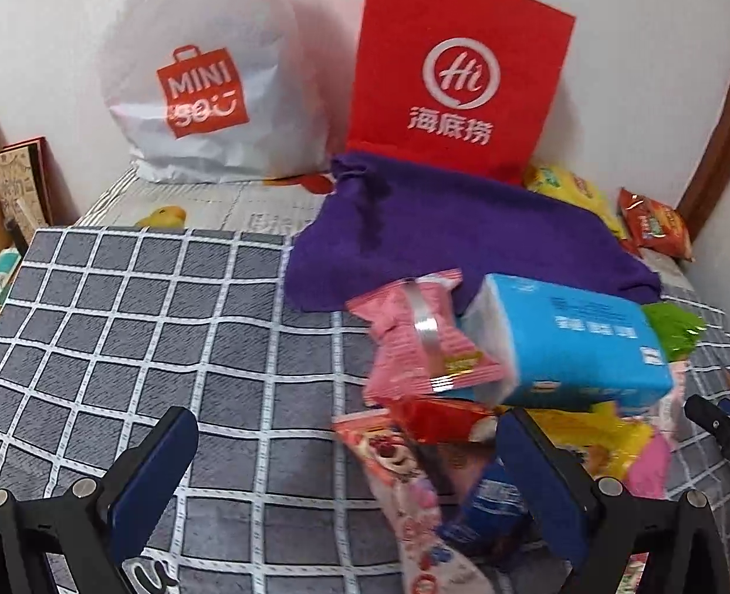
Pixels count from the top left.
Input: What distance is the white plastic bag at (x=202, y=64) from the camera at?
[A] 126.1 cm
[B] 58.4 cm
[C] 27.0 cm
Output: [C]
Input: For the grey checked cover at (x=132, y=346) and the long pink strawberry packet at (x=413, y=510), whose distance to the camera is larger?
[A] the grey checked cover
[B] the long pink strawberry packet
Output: [A]
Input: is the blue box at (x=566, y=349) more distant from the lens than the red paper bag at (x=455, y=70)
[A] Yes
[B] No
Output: [B]
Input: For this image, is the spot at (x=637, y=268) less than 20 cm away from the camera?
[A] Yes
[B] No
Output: [B]
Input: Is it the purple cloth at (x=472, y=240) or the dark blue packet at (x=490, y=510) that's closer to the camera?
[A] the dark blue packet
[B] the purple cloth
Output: [A]
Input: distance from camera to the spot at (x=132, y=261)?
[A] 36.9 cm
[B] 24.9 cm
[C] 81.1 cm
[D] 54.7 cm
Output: [B]
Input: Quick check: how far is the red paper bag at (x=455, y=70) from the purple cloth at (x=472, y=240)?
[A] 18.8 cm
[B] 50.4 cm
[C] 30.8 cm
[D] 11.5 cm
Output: [A]
